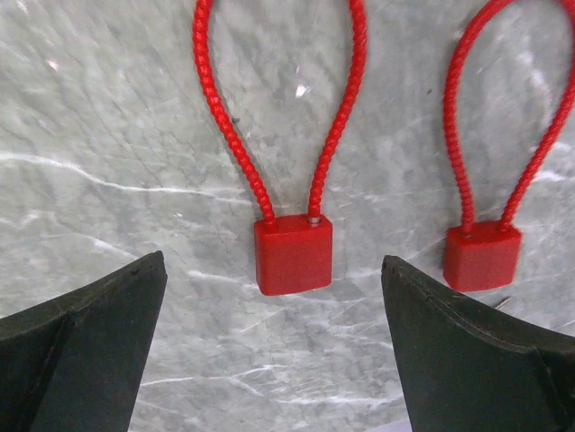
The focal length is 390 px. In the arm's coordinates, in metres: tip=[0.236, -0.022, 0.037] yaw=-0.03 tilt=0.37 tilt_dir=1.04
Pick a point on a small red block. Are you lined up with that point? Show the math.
Small red block: at (294, 242)
Spot straight below the gripper: (264, 237)
Error right in the picture ~ 0.012 m
Error up in the picture ~ -0.003 m
Picture right, in the arm's axes = (cos(yaw), sin(yaw)) = (cos(-0.03), sin(-0.03)) = (1.000, -0.030)
Picture up, in the arm's axes = (-sin(yaw), cos(yaw)) = (0.030, 1.000)
Move = error right * picture right + error up * picture up = 0.012 * (1.000, -0.030) + (-0.003) * (0.030, 1.000) = (0.012, -0.003) m
New position = tip + move = (0.236, -0.022) + (0.012, -0.003) = (0.248, -0.025) m
Distance to move = sqrt(0.012**2 + (-0.003)**2) = 0.012 m
Lined up (within 0.02 m)? 0.012 < 0.02, so yes
